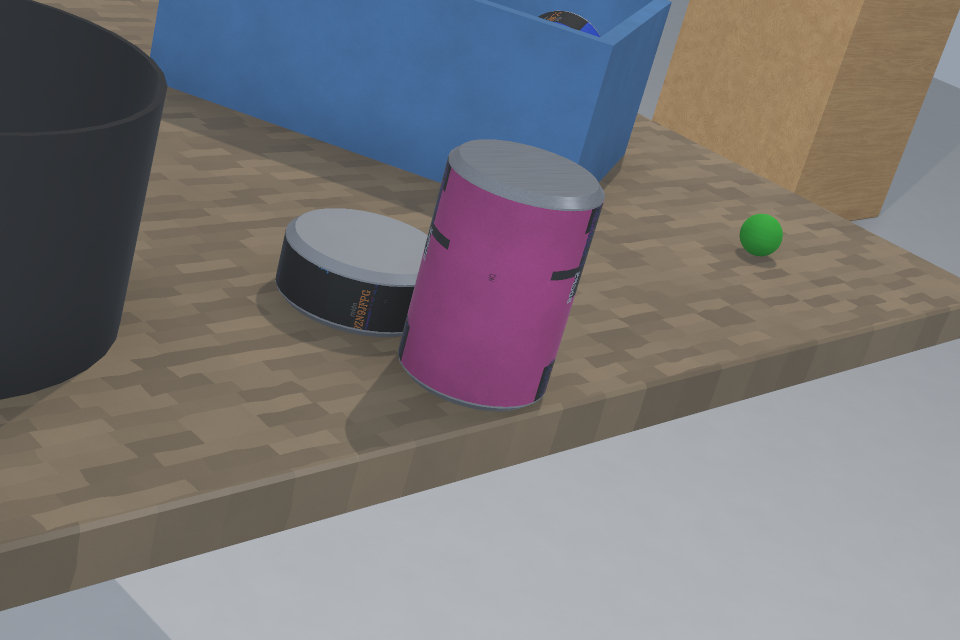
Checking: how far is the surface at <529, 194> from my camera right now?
64 cm
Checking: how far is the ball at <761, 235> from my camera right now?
97 cm
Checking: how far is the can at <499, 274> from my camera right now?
65 cm
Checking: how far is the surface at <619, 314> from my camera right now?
83 cm
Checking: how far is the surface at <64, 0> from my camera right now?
111 cm
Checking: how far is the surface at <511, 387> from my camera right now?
68 cm
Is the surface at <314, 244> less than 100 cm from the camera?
yes
